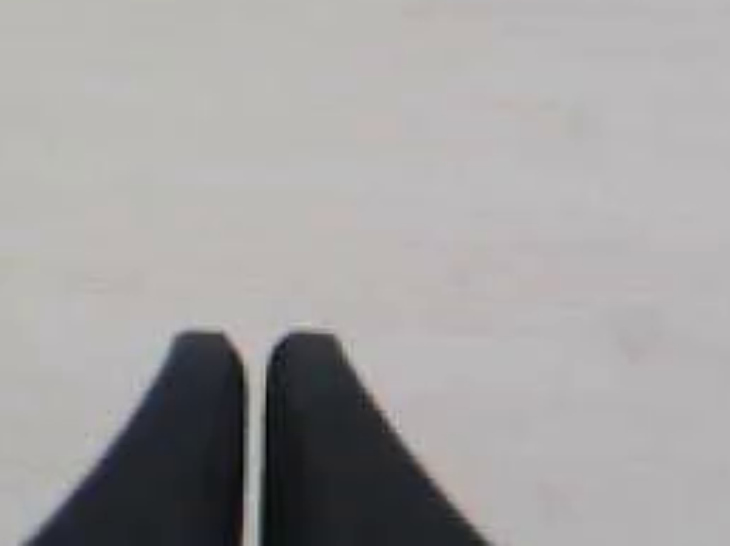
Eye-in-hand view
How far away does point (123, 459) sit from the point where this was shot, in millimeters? roughly 93 millimeters
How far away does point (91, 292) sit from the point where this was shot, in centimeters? roughly 37.8 centimeters
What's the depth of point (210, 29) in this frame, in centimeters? roughly 48.1 centimeters
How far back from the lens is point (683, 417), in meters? roughly 0.370 meters
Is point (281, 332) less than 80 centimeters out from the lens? yes
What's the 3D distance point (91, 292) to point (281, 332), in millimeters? roughly 53 millimeters
